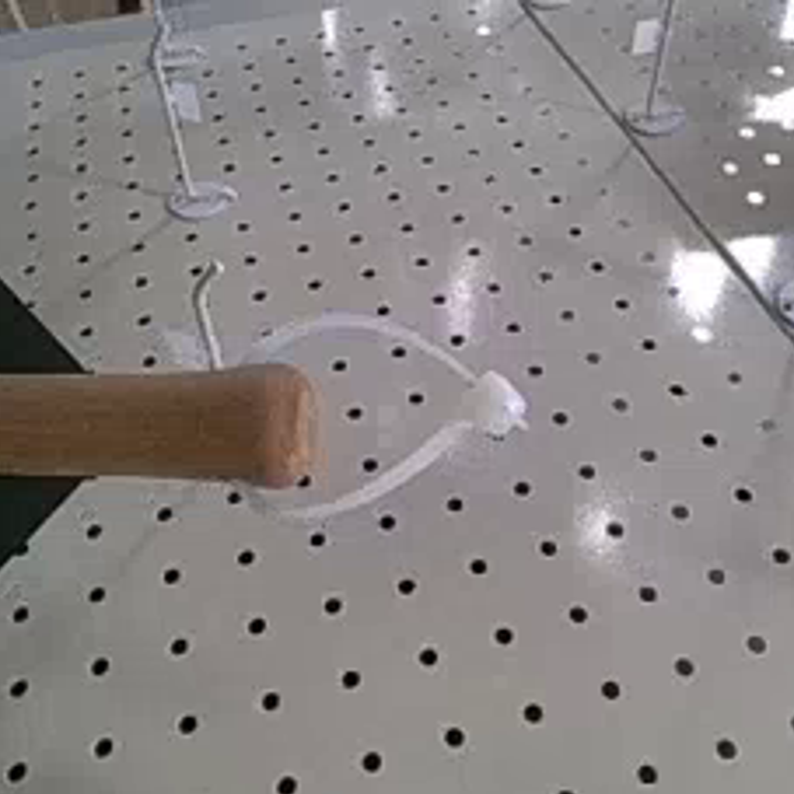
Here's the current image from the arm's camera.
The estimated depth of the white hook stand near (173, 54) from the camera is 537 mm.
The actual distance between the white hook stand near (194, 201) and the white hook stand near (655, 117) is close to 289 mm.
